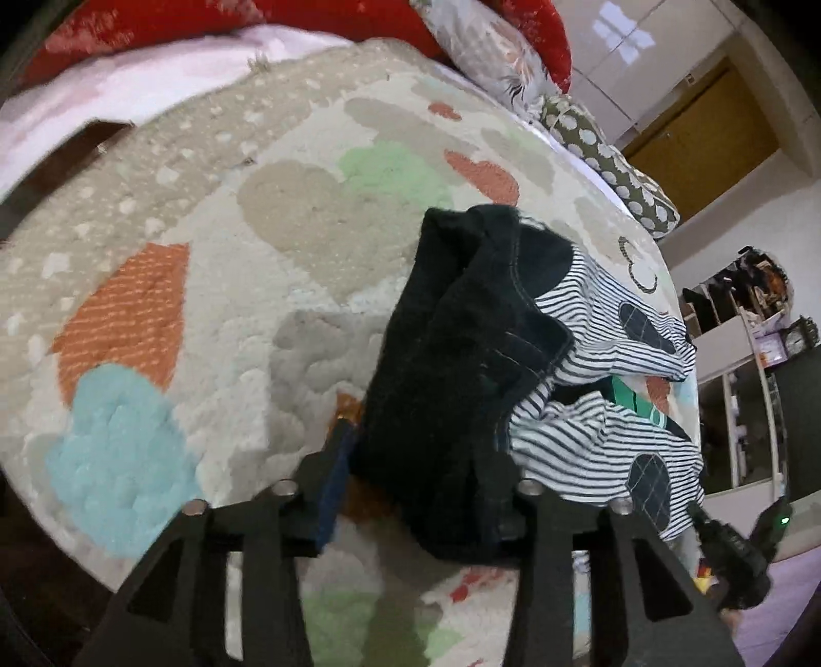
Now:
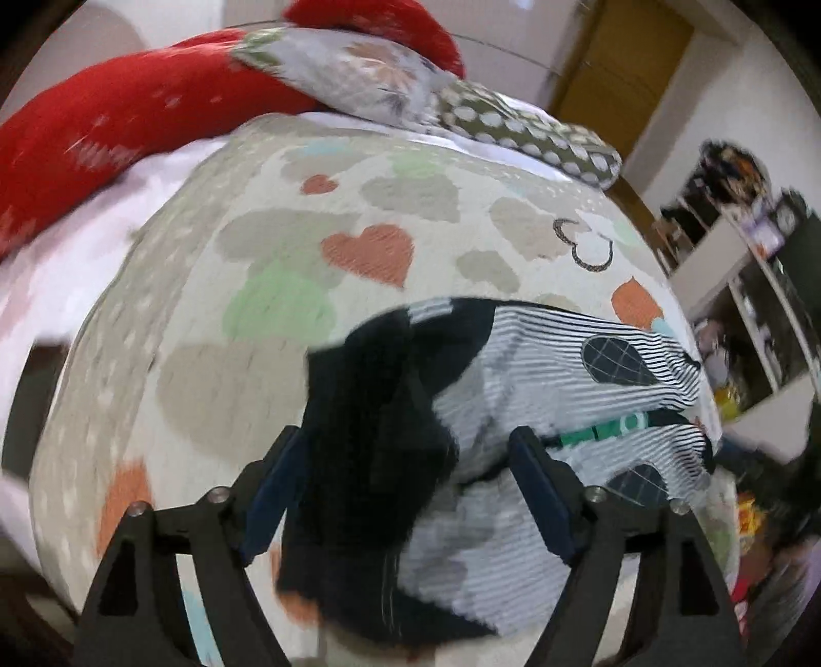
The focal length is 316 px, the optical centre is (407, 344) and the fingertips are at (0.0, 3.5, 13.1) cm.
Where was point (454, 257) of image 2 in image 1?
[549, 218]
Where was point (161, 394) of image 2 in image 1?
[243, 194]
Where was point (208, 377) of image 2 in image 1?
[309, 197]
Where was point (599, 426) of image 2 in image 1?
[638, 401]
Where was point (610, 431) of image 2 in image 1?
[645, 411]
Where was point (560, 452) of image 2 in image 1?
[612, 408]
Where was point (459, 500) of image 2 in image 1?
[548, 410]
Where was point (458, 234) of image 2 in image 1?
[552, 204]
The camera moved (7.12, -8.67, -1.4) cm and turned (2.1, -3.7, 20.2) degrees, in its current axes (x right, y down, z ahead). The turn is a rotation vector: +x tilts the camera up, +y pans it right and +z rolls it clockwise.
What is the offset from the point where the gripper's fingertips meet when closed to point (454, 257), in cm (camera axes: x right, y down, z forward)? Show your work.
Same point in image 1: (549, 218)
Lens distortion: too large to triangulate
Estimated depth ≈ 31.3 cm
Right of the camera ≈ 4.8 cm
Down from the camera ≈ -8.9 cm
Offset = (right, down, depth) − fingertips = (4.8, -8.9, 31.3) − (0.0, 3.5, 13.1) = (4.8, -12.4, 18.2) cm
Would the fingertips close on that exact spot? no
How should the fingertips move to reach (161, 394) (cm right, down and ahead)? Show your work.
Same point in image 1: (243, 194)
Lens distortion: too large to triangulate
Estimated depth ≈ 18.2 cm
Right of the camera ≈ -18.6 cm
Down from the camera ≈ 3.8 cm
Offset = (right, down, depth) − fingertips = (-18.6, 3.8, 18.2) − (0.0, 3.5, 13.1) = (-18.6, 0.3, 5.1) cm
Would the fingertips close on that exact spot? no
